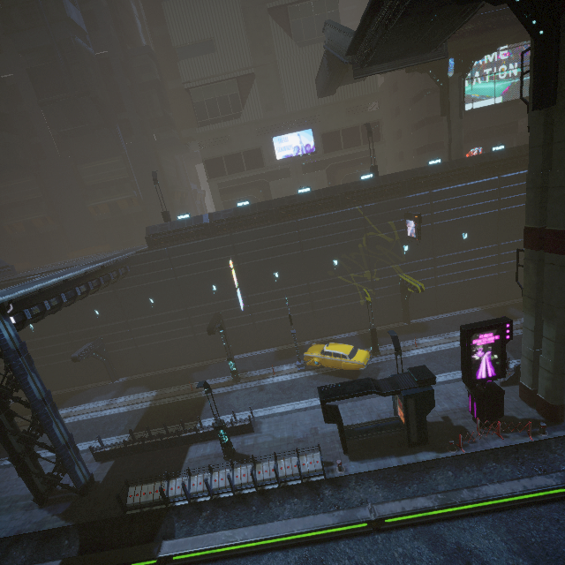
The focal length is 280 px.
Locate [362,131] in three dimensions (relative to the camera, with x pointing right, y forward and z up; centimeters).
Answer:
(1053, 3725, 1985)

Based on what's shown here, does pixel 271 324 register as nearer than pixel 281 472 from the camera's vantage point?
No

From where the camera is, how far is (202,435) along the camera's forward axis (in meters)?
18.5

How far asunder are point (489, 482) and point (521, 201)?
23.3m

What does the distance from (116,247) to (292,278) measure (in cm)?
2836

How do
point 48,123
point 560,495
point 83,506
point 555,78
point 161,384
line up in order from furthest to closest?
point 48,123 > point 161,384 > point 83,506 > point 560,495 > point 555,78

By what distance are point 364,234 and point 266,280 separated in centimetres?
995

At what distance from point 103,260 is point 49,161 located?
980 inches

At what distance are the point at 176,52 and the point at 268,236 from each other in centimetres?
3072

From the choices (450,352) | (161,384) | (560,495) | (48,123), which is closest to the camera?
(560,495)

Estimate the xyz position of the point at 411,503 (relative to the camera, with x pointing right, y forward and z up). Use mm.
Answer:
(5901, 12891, -10091)

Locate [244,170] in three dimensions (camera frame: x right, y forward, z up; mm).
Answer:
(-5195, 38219, 15108)

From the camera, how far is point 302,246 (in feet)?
84.8

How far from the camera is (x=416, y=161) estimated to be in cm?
3719

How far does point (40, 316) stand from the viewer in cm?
1614

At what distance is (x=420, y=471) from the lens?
559 inches

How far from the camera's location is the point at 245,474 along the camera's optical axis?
15.0 m

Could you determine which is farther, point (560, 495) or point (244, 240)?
point (244, 240)

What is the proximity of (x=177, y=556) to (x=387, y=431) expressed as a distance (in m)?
11.8

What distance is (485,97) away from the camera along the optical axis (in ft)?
105

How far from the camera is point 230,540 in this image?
12977 millimetres

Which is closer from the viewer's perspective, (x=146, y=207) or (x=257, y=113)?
(x=257, y=113)

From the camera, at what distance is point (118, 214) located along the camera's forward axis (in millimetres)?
38156
